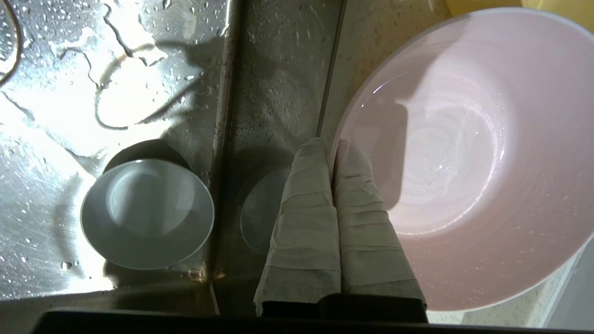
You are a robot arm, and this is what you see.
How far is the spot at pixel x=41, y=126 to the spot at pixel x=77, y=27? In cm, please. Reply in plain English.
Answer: The 3D distance between the spot at pixel x=41, y=126 and the spot at pixel x=77, y=27 comes to 10.1 cm.
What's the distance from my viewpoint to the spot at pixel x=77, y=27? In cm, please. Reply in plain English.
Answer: Relative to the camera, the spot at pixel x=77, y=27 sits at a depth of 27.0 cm.
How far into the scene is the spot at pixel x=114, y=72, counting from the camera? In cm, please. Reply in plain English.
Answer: Measured from the camera, the spot at pixel x=114, y=72 is 29.1 cm away.
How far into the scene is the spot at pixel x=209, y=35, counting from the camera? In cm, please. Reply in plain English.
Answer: Measured from the camera, the spot at pixel x=209, y=35 is 30.8 cm away.
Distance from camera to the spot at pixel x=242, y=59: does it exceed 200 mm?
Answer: Yep
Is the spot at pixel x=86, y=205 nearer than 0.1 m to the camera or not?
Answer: Nope
